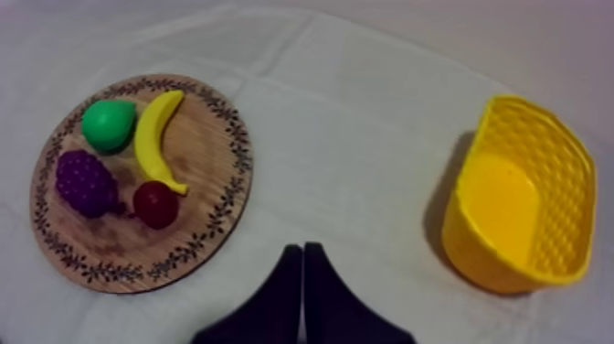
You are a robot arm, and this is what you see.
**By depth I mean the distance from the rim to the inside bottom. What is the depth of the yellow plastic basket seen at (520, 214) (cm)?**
Approximately 10.0 cm

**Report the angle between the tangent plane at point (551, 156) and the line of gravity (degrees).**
Approximately 7°

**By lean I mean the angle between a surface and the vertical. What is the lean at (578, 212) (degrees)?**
Approximately 2°

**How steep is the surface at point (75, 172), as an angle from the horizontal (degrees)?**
Approximately 6°

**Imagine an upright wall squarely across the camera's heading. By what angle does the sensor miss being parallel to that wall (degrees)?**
Approximately 61°

